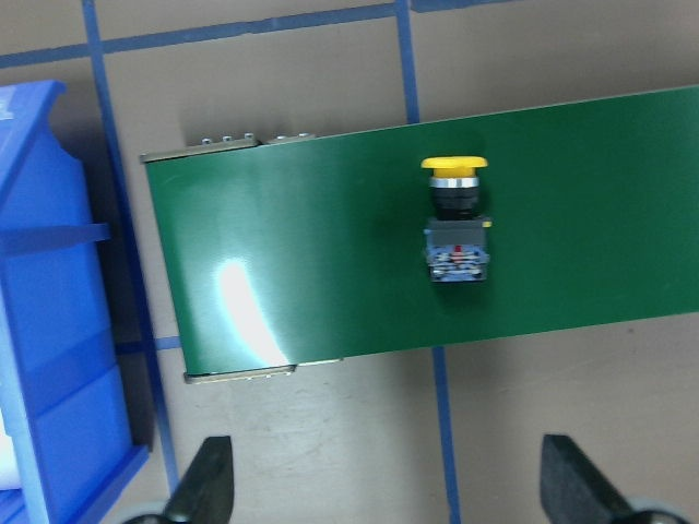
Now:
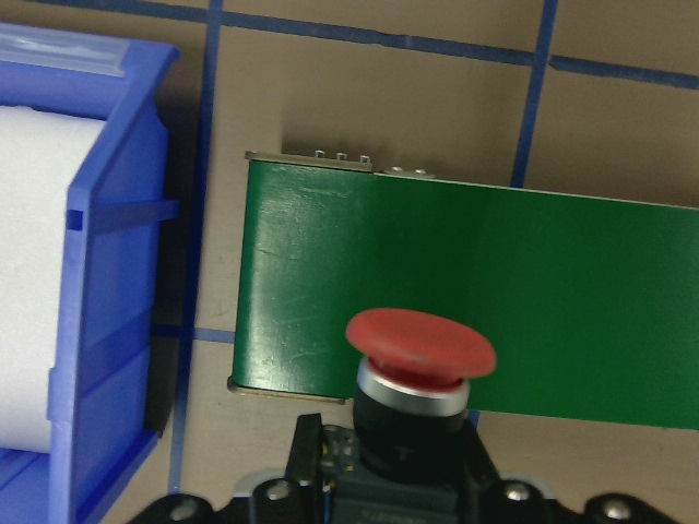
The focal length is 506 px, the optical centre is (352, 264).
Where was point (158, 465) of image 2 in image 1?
[154, 476]
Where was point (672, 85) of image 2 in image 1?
out of view
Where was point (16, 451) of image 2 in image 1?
[16, 491]
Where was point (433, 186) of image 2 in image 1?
[318, 143]
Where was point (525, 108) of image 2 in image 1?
[401, 54]
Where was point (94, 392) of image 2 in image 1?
[54, 411]
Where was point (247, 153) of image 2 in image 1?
[141, 157]
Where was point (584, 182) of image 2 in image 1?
[477, 108]
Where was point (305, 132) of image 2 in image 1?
[205, 131]
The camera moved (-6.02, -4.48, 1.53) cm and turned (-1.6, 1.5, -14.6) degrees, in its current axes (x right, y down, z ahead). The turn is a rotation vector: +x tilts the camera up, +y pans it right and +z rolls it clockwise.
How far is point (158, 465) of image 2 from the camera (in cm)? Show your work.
Same point in image 1: (154, 476)
Lens distortion: small
With the camera's turn undone = (154, 476) rotated by (1.6, -1.5, 14.6) degrees = (95, 404)
Disparity in x = 95 - 158 = -63 px
Pixels from centre = 95 - 352 = -257 px
Depth = (focal length * move right - pixels from centre * move ahead) / disparity = (506 * (-6.02) - (-257) * 1.53) / (-63) = (-3046.12 - (-393.21)) / (-63) = -2652.91 / (-63) = 42.1 cm
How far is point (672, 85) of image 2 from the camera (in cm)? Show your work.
Same point in image 1: out of view, so can't triangulate
Depth: about 37.6 cm
